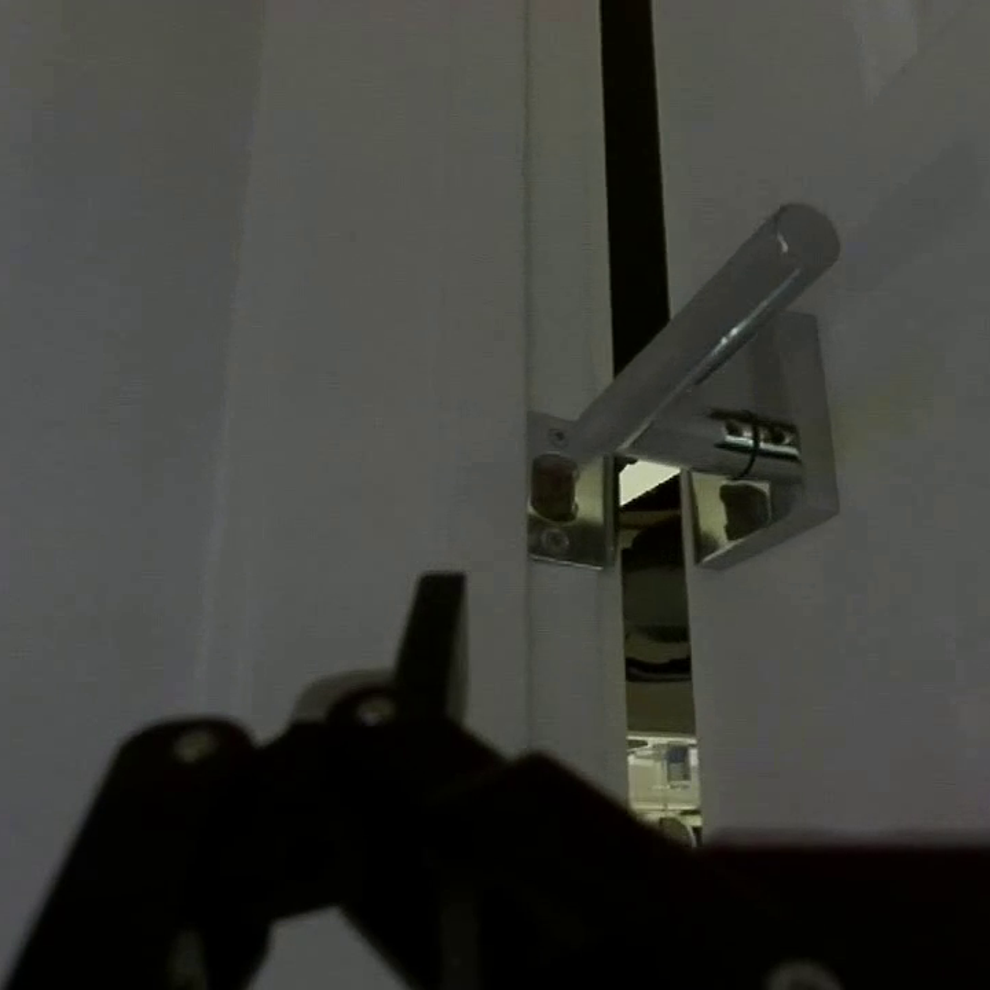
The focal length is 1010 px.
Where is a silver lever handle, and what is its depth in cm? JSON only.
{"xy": [785, 256], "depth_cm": 23.6}
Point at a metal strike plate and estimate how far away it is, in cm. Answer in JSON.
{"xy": [571, 492], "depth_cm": 37.2}
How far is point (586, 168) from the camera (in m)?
0.434
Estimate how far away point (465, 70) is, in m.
0.409
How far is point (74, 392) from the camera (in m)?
0.318
